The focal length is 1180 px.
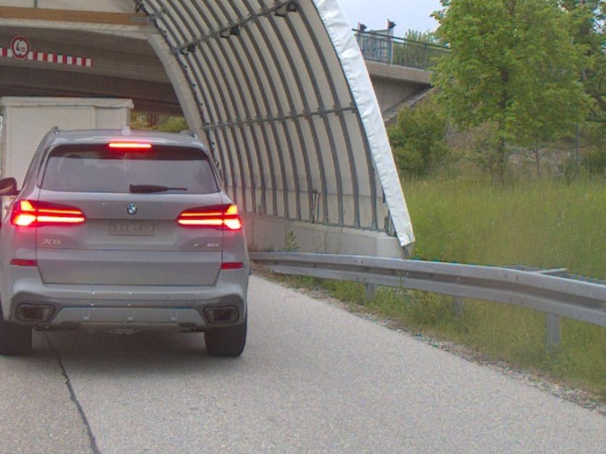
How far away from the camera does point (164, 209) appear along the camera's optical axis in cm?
849

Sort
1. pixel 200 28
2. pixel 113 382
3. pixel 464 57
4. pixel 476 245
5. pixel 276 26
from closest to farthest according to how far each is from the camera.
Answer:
pixel 113 382 → pixel 476 245 → pixel 276 26 → pixel 200 28 → pixel 464 57

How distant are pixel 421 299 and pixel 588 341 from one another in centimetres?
176

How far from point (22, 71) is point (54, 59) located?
5.49 meters

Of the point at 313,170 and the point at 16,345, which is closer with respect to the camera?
the point at 16,345

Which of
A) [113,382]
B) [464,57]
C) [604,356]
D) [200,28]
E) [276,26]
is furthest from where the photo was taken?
[464,57]

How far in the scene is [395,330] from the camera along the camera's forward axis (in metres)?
11.4

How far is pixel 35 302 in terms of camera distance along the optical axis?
839 cm

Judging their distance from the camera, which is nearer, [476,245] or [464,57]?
[476,245]

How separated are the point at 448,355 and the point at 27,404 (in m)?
3.76

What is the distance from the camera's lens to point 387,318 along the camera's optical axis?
41.3 feet

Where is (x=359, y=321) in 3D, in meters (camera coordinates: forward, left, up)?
(11.89, -0.56, -0.89)

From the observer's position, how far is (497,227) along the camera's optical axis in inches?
682

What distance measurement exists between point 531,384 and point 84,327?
3274 millimetres

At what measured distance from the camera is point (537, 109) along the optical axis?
27.0 m

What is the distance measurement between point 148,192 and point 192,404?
1.55 m

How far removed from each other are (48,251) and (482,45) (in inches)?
764

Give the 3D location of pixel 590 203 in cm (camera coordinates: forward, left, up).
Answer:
(1641, -385, 32)

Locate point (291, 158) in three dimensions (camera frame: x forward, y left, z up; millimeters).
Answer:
(21713, 222, 1202)

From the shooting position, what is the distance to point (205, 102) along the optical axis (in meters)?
26.1

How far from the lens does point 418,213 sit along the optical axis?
18.7 meters

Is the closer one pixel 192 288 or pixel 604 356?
pixel 192 288

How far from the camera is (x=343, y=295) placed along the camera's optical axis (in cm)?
1427
